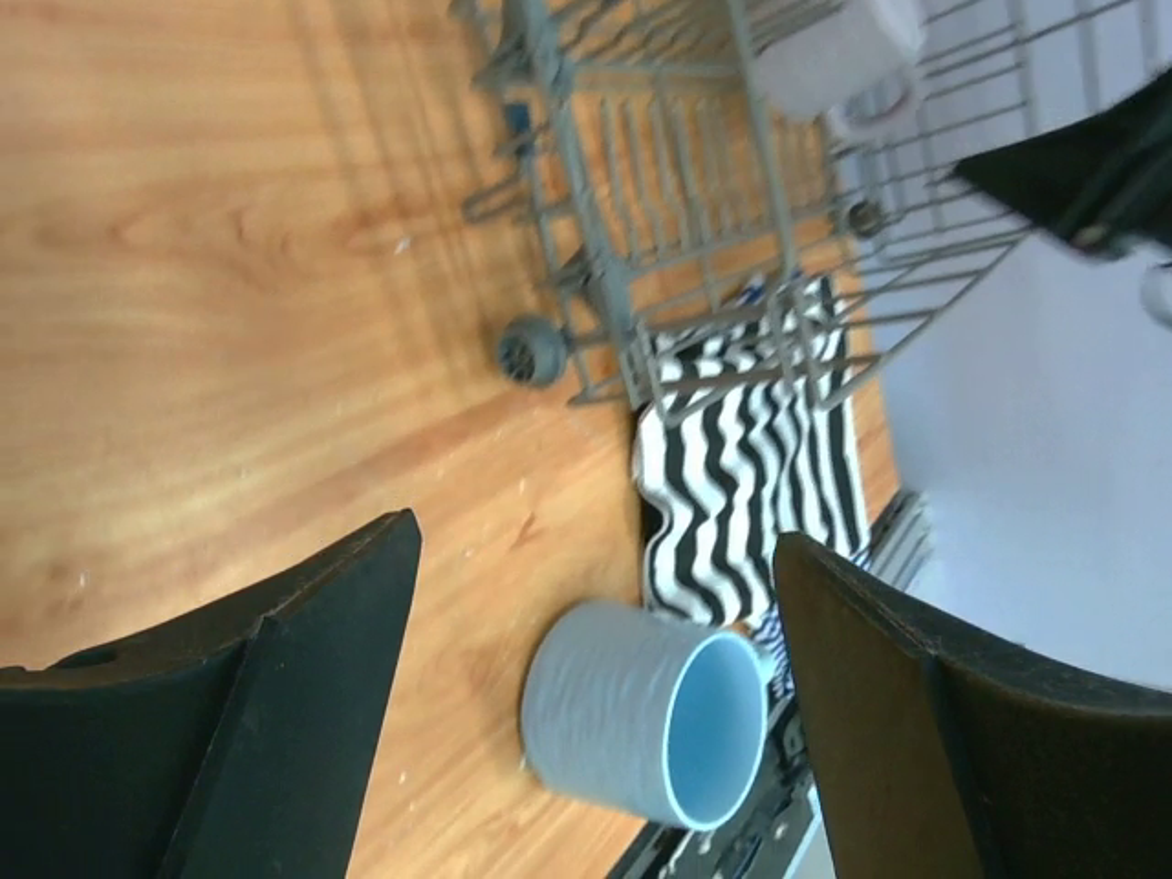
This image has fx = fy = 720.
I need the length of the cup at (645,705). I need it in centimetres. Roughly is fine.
12

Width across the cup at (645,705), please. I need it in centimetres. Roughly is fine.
9

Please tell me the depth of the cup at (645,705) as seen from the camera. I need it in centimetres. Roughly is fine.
31

